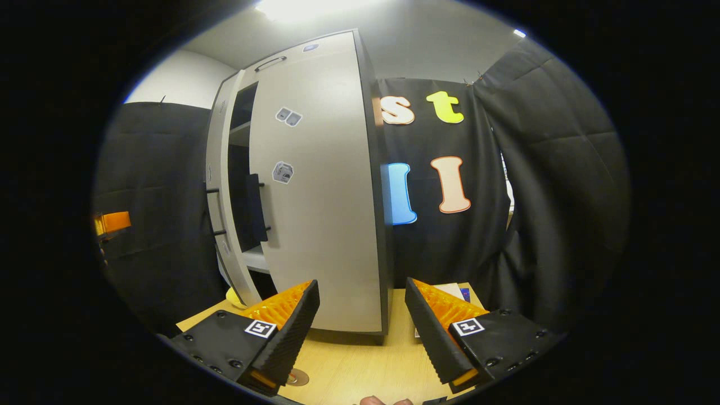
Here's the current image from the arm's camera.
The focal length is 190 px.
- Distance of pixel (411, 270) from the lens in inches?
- Around 32.6 inches.
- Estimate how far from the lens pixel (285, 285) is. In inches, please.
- Around 13.8 inches.
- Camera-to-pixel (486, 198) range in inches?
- Around 30.7 inches.
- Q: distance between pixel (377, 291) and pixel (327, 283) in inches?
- Around 4.1 inches.
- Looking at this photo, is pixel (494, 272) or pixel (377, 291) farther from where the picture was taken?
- Pixel (494, 272).
